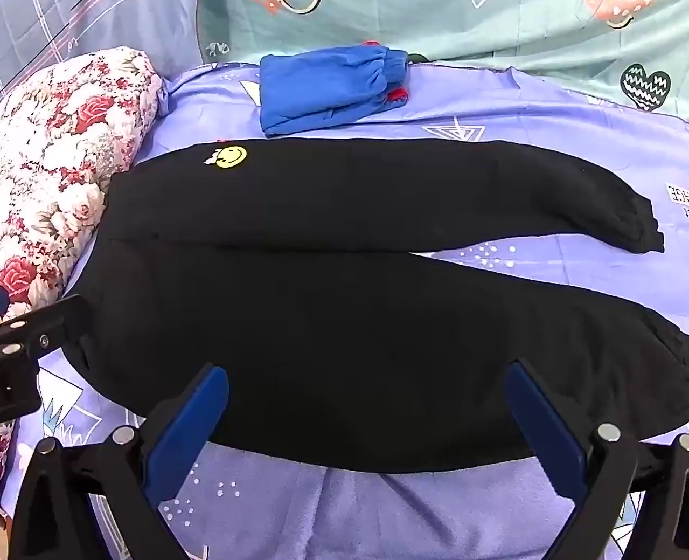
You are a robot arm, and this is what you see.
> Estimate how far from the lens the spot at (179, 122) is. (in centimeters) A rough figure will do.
Close to 49 cm.
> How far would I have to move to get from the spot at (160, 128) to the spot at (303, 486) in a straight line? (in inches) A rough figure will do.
Just about 24 in.
